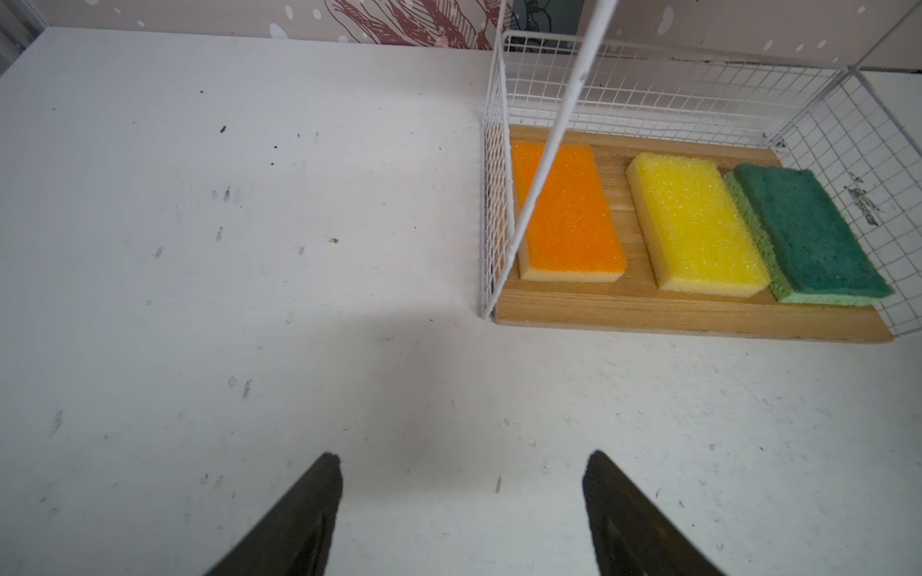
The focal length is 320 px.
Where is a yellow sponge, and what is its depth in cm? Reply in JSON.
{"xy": [706, 257], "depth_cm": 22.9}
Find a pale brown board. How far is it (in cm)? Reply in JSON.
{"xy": [629, 305], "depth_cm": 22.8}
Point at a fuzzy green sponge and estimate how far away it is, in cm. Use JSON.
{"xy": [821, 269], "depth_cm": 23.2}
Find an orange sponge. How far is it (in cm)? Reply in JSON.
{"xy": [571, 248], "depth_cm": 22.3}
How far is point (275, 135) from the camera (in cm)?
29.7
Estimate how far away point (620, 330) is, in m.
0.224
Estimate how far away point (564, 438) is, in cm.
19.9
